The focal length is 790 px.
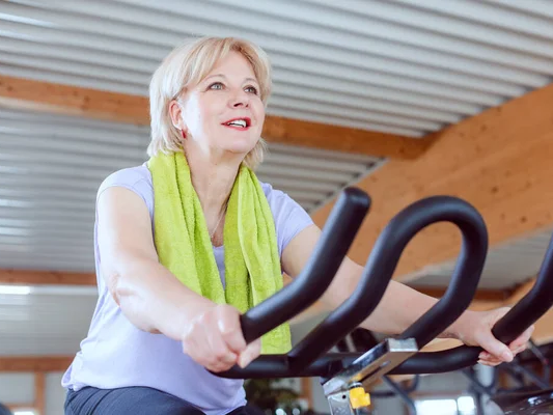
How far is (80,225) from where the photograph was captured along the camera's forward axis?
875 centimetres

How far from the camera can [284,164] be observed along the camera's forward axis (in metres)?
7.92

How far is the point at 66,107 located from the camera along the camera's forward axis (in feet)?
18.8

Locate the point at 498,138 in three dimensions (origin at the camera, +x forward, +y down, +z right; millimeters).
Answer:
(6678, -584, 1878)

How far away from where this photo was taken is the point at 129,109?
591 cm

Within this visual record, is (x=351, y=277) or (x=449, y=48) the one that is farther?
(x=449, y=48)

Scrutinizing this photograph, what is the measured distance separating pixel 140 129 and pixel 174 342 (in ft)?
18.6

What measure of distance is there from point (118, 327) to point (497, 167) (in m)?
5.76

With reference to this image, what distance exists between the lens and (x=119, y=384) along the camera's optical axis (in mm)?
1292

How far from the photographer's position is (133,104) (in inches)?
234

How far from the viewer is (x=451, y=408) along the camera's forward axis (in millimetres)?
16981

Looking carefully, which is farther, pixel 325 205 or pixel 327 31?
pixel 325 205

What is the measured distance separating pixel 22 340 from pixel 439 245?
30.3ft

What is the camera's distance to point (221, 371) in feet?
3.10

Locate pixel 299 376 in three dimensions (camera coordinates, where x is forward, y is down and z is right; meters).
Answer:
(1.05, 0.22, 0.03)

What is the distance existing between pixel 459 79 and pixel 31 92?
3198mm

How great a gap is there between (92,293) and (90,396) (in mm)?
9660

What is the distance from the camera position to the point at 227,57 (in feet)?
5.14

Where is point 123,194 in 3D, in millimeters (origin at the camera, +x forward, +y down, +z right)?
(1321, -22, -253)

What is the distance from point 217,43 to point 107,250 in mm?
553

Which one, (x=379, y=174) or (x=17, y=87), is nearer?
(x=17, y=87)

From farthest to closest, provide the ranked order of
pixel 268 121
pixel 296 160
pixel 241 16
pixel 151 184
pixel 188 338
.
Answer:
1. pixel 296 160
2. pixel 268 121
3. pixel 241 16
4. pixel 151 184
5. pixel 188 338

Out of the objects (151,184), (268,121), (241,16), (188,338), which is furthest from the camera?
(268,121)
